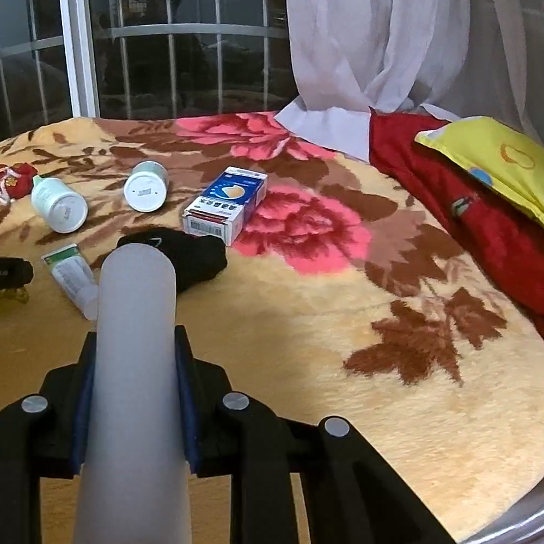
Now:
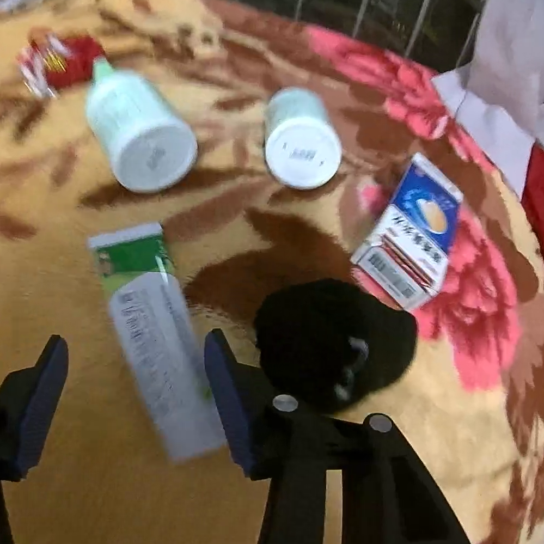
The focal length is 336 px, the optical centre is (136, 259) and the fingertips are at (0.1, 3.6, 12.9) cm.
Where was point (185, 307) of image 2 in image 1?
[88, 266]
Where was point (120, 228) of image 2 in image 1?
[55, 249]
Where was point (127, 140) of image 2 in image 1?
[50, 206]
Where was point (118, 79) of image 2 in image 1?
[44, 181]
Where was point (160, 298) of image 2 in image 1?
[75, 263]
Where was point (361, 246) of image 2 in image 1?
[183, 221]
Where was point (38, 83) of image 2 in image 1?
[4, 196]
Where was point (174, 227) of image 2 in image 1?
[83, 244]
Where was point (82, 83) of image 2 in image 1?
[28, 192]
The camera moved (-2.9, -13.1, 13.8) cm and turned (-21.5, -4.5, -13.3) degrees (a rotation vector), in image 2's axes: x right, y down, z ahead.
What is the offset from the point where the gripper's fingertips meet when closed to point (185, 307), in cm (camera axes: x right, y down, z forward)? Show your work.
Match in image 1: (88, 266)
Lens distortion: small
Without the rotation = (88, 266) rotated by (21.5, 4.5, 13.3) degrees = (127, 127)
Disparity in y = 127 − 307 = -180 px
Pixels from centre = 127 − 259 = -132 px
Depth = (focal length × move down − pixels from centre × move ahead) / disparity = (336 × (-13.1) − (-132) × 13.8) / (-180) = (-4401.6 − (-1821.6)) / (-180) = -2580 / (-180) = 14.3 cm
Right of the camera = (x − centre x) × depth / focal length = (185 − 136) × 14.3 / 336 = 2.1 cm
Down from the camera = (y − centre y) × depth / focal length = (307 − 259) × 14.3 / 336 = 2.0 cm
From the fingertips = (right, down, depth) − fingertips = (2.1, 2.0, 14.3) − (0.1, 3.6, 12.9) = (2.0, -1.6, 1.4) cm
Between the fingers? no
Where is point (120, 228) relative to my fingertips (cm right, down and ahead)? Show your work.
Match in image 1: (55, 249)
Lens distortion: small
Without the rotation = (55, 249) rotated by (21.5, 4.5, 13.3) degrees = (96, 100)
Disparity in y = 100 − 228 = -128 px
Pixels from centre = 100 − 259 = -159 px
Depth = (focal length × move down − pixels from centre × move ahead) / disparity = (336 × (-13.1) − (-159) × 13.8) / (-128) = (-4401.6 − (-2194.2)) / (-128) = -2207.4 / (-128) = 17.2 cm
Right of the camera = (x − centre x) × depth / focal length = (120 − 136) × 17.2 / 336 = -0.8 cm
Down from the camera = (y − centre y) × depth / focal length = (228 − 259) × 17.2 / 336 = -1.6 cm
From the fingertips = (right, down, depth) − fingertips = (-0.8, -1.6, 17.2) − (0.1, 3.6, 12.9) = (-0.9, -5.2, 4.3) cm
Between the fingers? no
